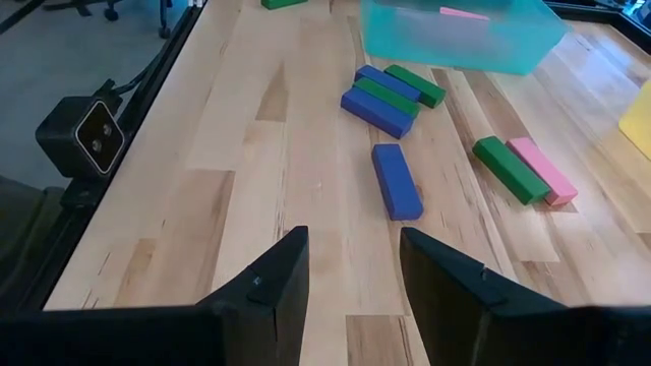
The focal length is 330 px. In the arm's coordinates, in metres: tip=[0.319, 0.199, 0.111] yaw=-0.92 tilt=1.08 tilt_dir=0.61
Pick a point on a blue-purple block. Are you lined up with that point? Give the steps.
Blue-purple block: at (394, 180)
Where the gripper would land, going straight down: (333, 345)
Error right in the image ≈ 0.052 m
Error up in the image ≈ 0.129 m
Image right, in the arm's axes = (cos(yaw), sin(yaw)) = (cos(-0.92), sin(-0.92)) = (0.606, -0.796)
Image up, in the arm's axes = (-sin(yaw), cos(yaw)) = (0.796, 0.606)
Move = error right * image right + error up * image up = 0.052 * (0.606, -0.796) + 0.129 * (0.796, 0.606) = (0.134, 0.037) m
Target = tip + move = (0.319, 0.199) + (0.134, 0.037) = (0.453, 0.236) m
Length of the move = sqrt(0.134^2 + 0.037^2) = 0.139 m
Lined up (within 0.02 m)? 0.139 >= 0.02, so no
